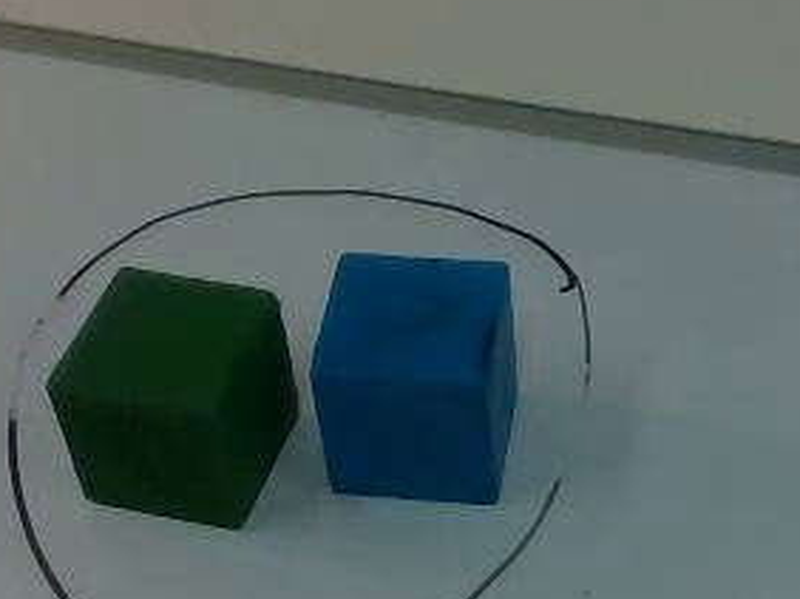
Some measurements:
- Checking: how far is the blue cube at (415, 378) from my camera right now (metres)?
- 0.453 metres
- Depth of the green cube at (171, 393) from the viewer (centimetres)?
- 45.8 centimetres
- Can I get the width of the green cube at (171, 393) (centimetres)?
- 7.1 centimetres
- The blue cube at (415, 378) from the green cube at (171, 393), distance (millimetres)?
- 65 millimetres
